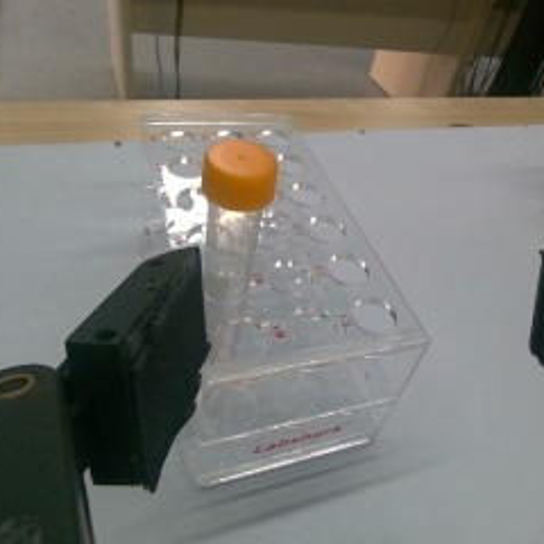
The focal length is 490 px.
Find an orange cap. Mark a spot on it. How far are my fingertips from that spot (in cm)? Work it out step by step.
Where the fingertips would meet: at (362, 280), depth ≈ 11.2 cm
Orange cap: at (241, 166), depth ≈ 13.5 cm
Forward = object depth − fingertip depth = 13.5 − 11.2 = 2.3 cm
Right of the fingertips ≈ -3.1 cm
Down from the fingertips ≈ -3.1 cm
Straight-line distance = √(forward² + right² + down²) = √(2.3² + (-3.1)² + (-3.1)²) = 5.0 cm
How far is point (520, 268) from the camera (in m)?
0.332
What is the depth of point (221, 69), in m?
2.109
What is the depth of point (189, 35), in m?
1.389
